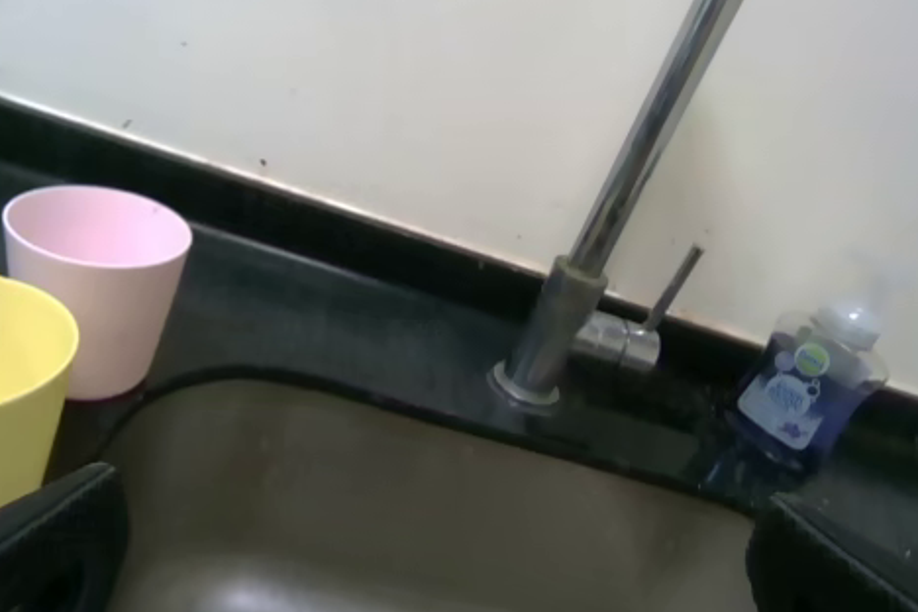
Suppose a pointer is wrongly resting on the soap bottle at 805,393 instead of the pink cup. To fix it, should it slide left or right in the picture? -> left
Sliding the camera sideways to centre the pink cup, which way should it move, right or left? -> left
Suppose the soap bottle at 805,393 and the pink cup were shifted, keeping their distances from the camera, so it looked straight through both. Which would be in front, the soap bottle at 805,393 or the pink cup? -> the pink cup
Reading the image from its top edge downward, does the pink cup come after the soap bottle at 805,393? -> no
If the two objects were slid sideways until they lined up along the camera's line of sight, which would block the other from view, the soap bottle at 805,393 or the pink cup? -> the pink cup
